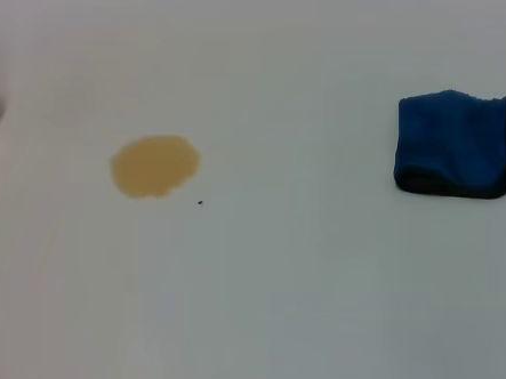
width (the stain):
78mm
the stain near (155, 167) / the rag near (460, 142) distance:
271mm
